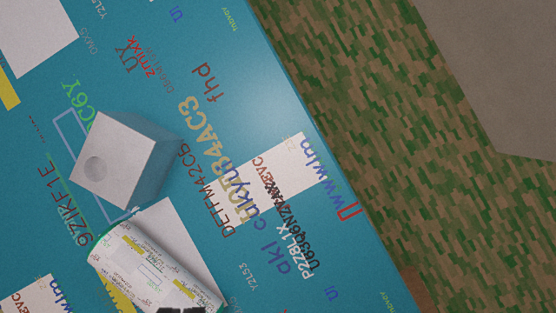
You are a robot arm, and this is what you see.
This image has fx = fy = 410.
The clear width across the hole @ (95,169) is 2 centimeters.
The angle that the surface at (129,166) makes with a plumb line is 90°.
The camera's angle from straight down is 10°.
